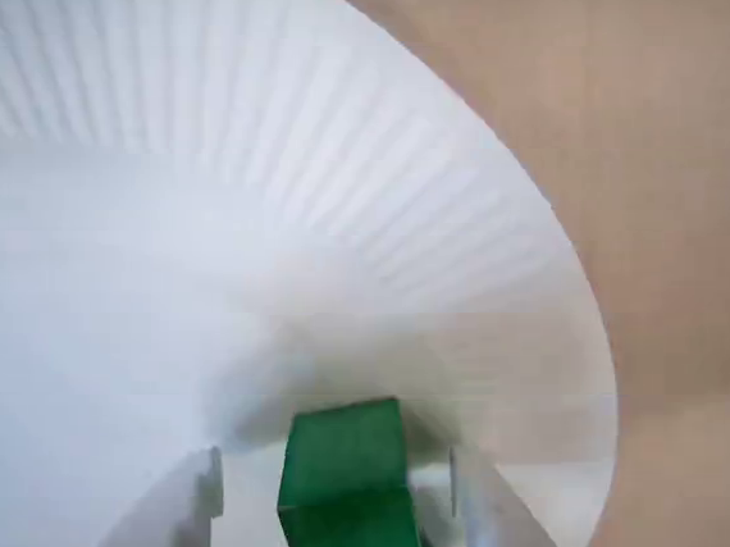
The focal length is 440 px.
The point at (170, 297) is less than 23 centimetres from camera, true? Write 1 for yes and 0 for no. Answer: 1
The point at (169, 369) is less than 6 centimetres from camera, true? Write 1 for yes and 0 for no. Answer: 0
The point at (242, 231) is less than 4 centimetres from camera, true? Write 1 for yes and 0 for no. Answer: 0
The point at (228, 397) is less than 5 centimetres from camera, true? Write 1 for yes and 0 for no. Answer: 0
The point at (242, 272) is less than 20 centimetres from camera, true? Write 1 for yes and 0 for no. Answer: 1
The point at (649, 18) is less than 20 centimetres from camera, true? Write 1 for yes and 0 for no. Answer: 1
